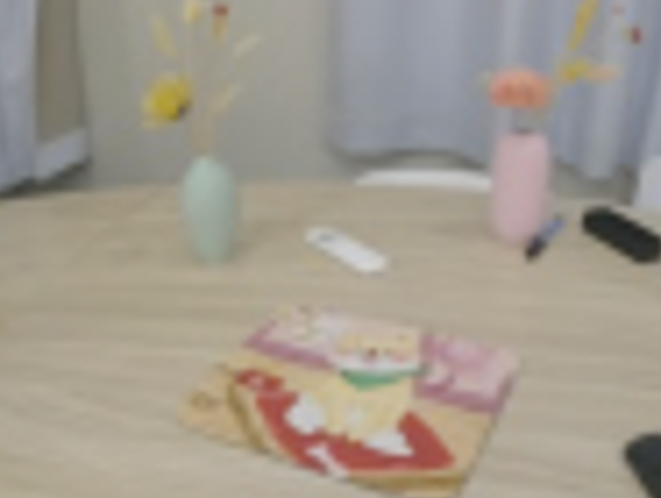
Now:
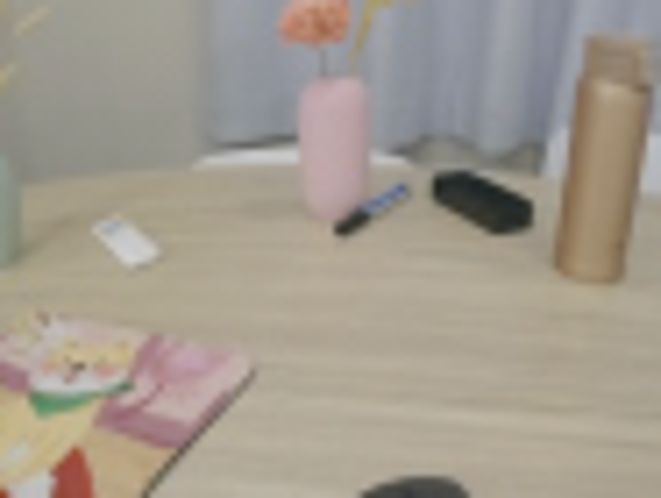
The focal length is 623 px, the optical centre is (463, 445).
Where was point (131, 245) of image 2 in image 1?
[359, 255]
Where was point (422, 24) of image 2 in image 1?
[536, 62]
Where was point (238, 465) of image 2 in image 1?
[536, 425]
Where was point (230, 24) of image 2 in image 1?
[361, 48]
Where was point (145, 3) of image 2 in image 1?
[271, 18]
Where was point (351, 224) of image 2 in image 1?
[534, 249]
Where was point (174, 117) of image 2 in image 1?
[299, 126]
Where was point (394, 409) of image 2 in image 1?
[621, 391]
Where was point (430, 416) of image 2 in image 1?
[644, 396]
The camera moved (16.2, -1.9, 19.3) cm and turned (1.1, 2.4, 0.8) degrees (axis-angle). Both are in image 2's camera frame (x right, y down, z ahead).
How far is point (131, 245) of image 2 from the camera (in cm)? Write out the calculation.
Same point in image 1: (359, 255)
Lens distortion: too large to triangulate
Estimated depth ≈ 51.5 cm
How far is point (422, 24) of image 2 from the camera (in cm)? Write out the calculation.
Same point in image 1: (536, 62)
Lens distortion: too large to triangulate
Estimated depth ≈ 90.5 cm
